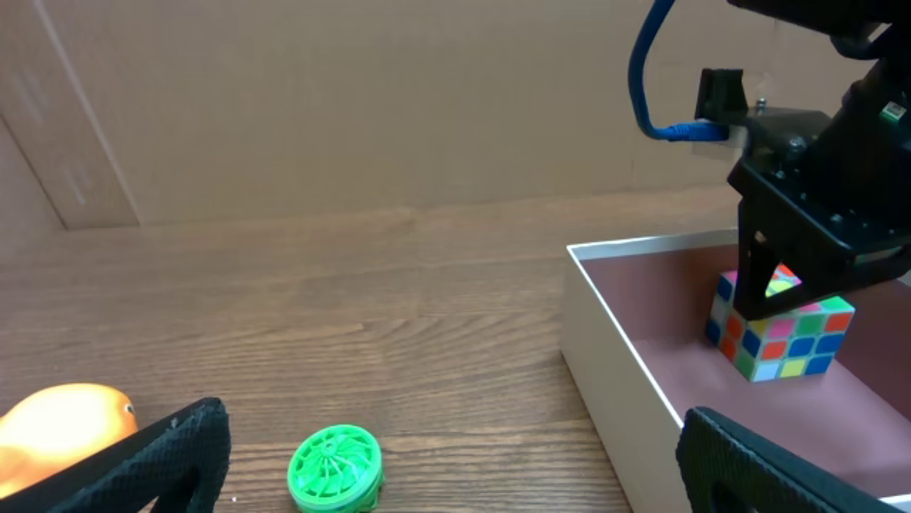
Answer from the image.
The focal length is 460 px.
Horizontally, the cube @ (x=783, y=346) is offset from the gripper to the right.
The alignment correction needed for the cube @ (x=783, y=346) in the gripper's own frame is 21.3 centimetres right and 11.1 centimetres down.
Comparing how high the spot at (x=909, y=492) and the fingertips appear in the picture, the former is lower.
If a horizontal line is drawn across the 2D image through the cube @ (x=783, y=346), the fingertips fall below it.
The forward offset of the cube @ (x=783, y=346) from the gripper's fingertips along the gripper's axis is 17.2 centimetres.
